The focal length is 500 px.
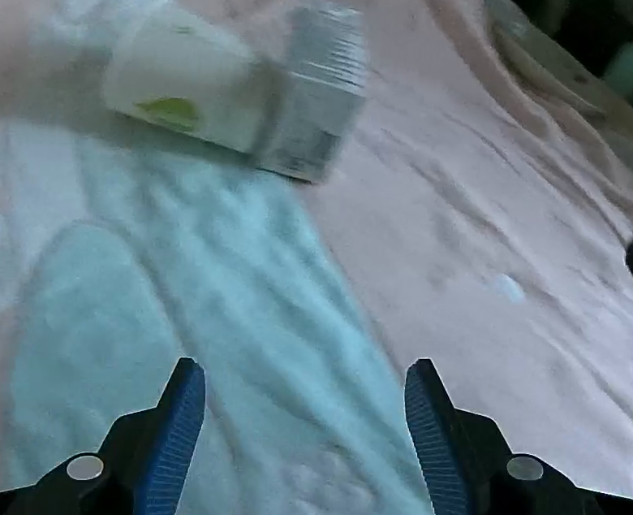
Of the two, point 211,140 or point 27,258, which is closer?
point 27,258

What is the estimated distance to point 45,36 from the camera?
10.54 inches

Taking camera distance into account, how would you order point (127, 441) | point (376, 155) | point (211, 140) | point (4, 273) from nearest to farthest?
point (127, 441)
point (4, 273)
point (211, 140)
point (376, 155)

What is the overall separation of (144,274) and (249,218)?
0.064 metres

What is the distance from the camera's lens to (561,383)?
25.6 cm

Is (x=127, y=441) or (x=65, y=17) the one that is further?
(x=65, y=17)

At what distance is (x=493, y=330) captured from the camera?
0.263 metres

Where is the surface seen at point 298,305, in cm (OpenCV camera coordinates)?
(-0.8, 2.2, 23.0)

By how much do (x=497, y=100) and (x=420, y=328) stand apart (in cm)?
27.3

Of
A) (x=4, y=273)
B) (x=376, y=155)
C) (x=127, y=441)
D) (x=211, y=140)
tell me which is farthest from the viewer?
(x=376, y=155)

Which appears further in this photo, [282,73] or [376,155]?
[376,155]

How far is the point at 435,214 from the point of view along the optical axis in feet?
0.992

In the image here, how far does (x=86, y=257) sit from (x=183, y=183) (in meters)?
0.067

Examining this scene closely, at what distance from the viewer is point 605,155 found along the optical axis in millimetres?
438

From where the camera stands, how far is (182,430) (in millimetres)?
101

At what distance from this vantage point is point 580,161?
1.373 ft

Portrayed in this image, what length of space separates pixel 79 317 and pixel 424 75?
1.091 feet

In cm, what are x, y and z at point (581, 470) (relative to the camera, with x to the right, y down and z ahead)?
(14.3, 11.5, 22.5)

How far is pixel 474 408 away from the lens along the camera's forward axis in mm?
228

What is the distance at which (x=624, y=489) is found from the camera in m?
0.225

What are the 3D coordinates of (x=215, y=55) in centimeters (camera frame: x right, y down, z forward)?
(-5.1, -10.1, 23.4)

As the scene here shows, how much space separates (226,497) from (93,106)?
8.73 inches

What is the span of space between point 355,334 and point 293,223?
0.067 metres
